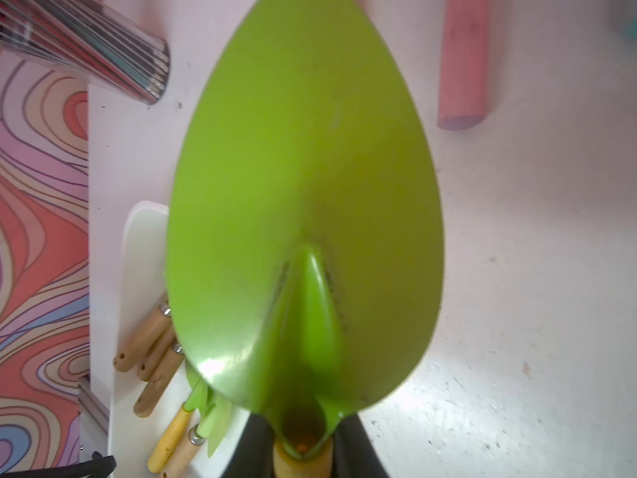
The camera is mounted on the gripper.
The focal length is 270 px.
What's the distance to pixel (477, 54) from the camera position?
Answer: Roughly 0.16 m.
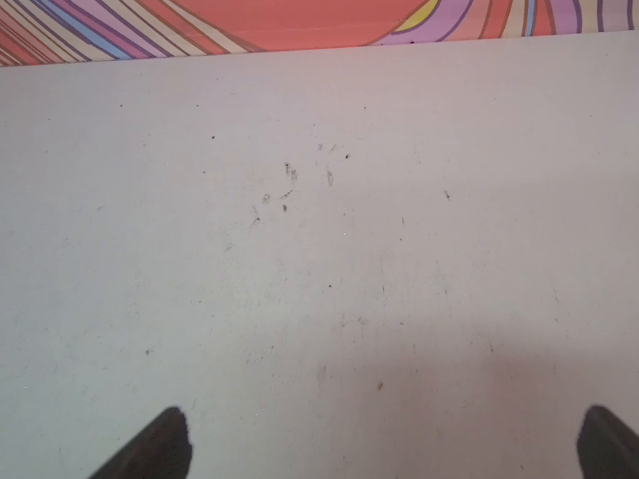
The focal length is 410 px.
What's the distance to pixel (212, 1) from the camera position?
Answer: Roughly 0.38 m.
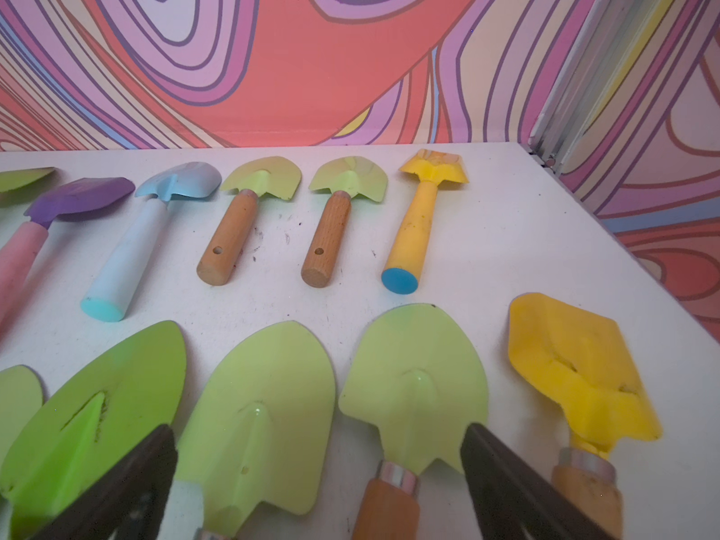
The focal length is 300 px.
What's the distance to pixel (360, 21) from the camera position?
Answer: Roughly 0.32 m.
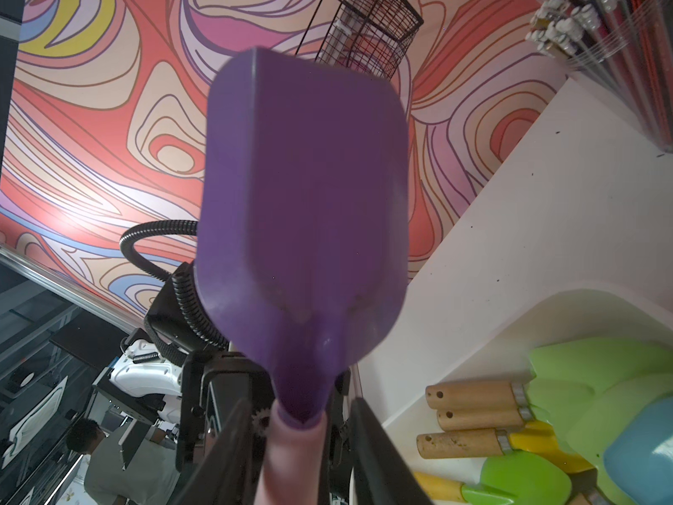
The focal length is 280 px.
What's the distance to pixel (504, 129) from the camera position?
Answer: Roughly 0.60 m.
